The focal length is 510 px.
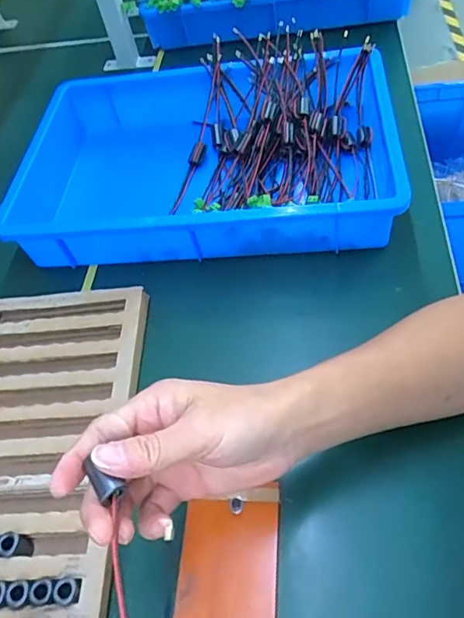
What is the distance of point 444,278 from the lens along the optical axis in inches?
20.10

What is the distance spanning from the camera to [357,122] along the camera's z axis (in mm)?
614

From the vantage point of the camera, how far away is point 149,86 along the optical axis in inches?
25.85

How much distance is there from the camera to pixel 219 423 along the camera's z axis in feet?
1.028

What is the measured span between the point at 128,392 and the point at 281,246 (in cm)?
21.4

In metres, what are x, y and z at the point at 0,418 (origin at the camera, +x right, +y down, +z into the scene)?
(-0.208, 0.097, 0.469)

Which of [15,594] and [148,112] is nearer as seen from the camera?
[15,594]

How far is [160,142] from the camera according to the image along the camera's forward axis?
71.7cm

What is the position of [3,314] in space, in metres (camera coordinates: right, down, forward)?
(-0.237, 0.005, 0.535)

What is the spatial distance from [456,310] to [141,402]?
0.834 feet

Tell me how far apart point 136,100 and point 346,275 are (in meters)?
0.379

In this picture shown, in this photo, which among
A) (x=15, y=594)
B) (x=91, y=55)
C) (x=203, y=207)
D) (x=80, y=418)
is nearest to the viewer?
(x=15, y=594)

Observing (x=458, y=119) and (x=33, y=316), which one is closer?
(x=33, y=316)

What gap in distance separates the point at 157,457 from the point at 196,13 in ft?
2.161

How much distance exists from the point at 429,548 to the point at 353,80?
1.707 ft

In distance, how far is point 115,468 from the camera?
29.6 cm

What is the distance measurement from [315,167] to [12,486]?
0.442m

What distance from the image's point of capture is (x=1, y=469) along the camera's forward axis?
0.459 metres

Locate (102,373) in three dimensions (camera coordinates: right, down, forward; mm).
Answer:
(-120, 60, 482)

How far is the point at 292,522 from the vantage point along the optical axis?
0.408 metres

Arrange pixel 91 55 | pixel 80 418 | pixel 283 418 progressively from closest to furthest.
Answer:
pixel 283 418, pixel 80 418, pixel 91 55

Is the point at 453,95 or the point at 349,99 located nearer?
the point at 349,99

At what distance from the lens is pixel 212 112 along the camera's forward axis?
0.651 m
